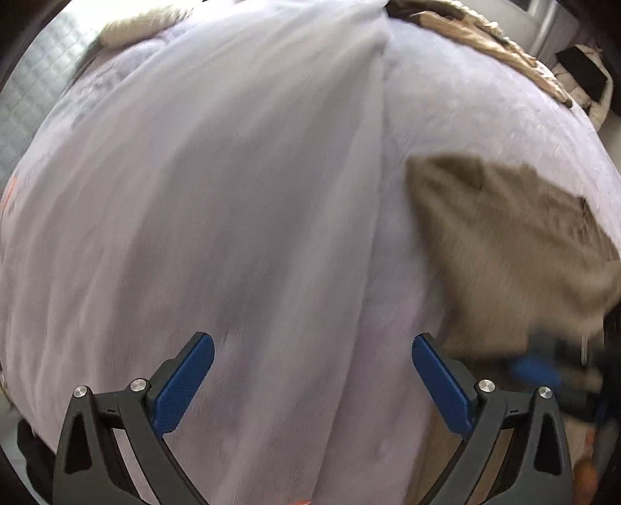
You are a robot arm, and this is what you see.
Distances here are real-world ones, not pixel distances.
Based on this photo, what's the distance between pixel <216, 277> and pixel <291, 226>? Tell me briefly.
Roughly 6.0 cm.
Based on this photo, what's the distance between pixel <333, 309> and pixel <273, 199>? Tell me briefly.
Roughly 8.7 cm.
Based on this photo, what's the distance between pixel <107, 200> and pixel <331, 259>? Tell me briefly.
Roughly 22.3 cm.
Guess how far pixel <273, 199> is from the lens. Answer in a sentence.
It's 16.8 cm away.
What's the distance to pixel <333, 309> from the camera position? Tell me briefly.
14.4 cm, roughly.
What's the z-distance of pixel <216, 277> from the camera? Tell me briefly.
Depth: 14.9 cm.
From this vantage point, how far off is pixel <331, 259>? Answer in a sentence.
It's about 15.3 cm away.
